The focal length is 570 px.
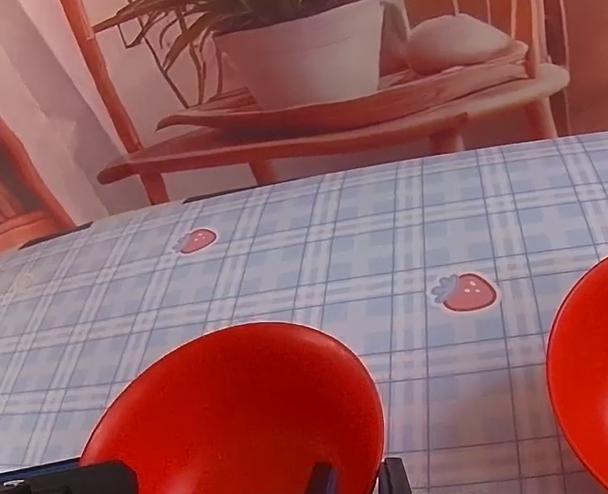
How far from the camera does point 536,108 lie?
0.506m

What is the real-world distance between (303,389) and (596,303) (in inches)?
4.31

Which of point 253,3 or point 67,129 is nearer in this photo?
point 253,3

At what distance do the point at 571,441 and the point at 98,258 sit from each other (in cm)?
35.7

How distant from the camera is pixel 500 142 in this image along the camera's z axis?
532mm

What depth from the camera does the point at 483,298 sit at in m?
0.270

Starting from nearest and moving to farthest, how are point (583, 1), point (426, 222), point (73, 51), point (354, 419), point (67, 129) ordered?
point (354, 419)
point (426, 222)
point (583, 1)
point (73, 51)
point (67, 129)

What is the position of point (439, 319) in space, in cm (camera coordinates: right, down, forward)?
(6.4, 3.4, 26.9)

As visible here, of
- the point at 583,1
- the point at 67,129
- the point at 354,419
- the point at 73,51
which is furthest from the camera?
the point at 67,129

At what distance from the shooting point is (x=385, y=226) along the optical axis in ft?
1.095

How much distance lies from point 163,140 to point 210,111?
0.067 meters

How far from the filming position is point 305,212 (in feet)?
1.218

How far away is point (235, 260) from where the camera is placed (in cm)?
35.5

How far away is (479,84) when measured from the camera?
1.625 ft

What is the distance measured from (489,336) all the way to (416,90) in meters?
0.311

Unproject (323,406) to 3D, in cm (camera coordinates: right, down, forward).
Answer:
(0.6, 4.9, 17.5)

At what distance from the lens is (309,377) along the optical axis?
0.178 metres

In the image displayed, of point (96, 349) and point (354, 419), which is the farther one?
point (96, 349)

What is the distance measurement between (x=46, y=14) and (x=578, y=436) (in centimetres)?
53.9

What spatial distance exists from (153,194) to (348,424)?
20.32 inches

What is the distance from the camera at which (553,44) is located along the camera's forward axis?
46.5cm

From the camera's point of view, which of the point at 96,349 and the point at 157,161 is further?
the point at 157,161

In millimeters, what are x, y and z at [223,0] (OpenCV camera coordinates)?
(-71, -212, 465)
